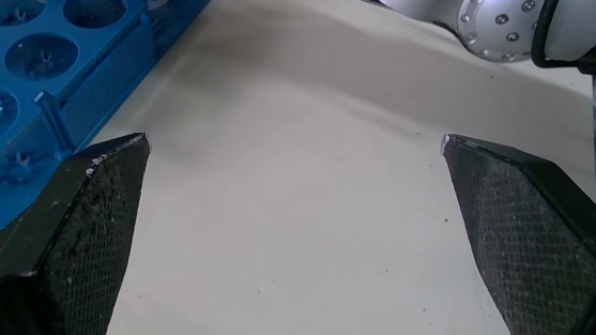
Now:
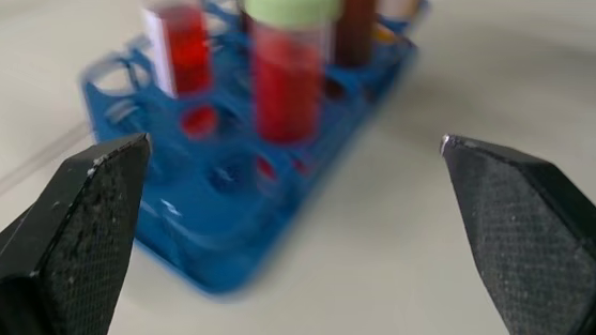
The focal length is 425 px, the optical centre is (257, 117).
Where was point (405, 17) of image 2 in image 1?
out of view
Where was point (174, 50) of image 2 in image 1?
out of view
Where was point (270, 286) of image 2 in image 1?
hidden
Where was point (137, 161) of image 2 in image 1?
on the gripper
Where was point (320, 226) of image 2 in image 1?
hidden
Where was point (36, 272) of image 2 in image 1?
on the gripper
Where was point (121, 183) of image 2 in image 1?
on the gripper
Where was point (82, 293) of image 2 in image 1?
on the gripper
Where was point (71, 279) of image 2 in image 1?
on the gripper
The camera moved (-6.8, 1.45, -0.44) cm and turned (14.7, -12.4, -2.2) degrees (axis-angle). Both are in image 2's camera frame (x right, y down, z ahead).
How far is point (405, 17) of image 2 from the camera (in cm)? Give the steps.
Match in image 1: out of view, so can't triangulate
Depth ≈ 27.0 cm
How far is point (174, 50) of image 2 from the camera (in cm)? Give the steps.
Match in image 1: out of view, so can't triangulate
Depth ≈ 20.0 cm
